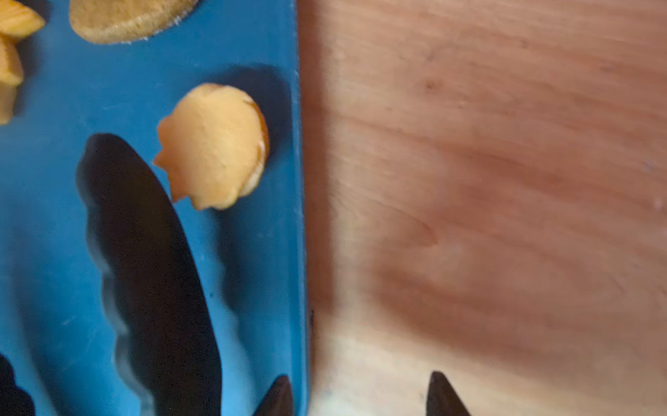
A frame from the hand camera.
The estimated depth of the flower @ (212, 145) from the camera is thirteen centimetres.
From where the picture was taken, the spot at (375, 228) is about thirteen centimetres away.
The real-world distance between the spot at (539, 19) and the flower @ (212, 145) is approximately twelve centimetres.
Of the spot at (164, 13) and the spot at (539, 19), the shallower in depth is the spot at (539, 19).
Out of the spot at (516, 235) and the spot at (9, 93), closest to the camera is the spot at (516, 235).
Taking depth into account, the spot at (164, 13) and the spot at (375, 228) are eleven centimetres apart.
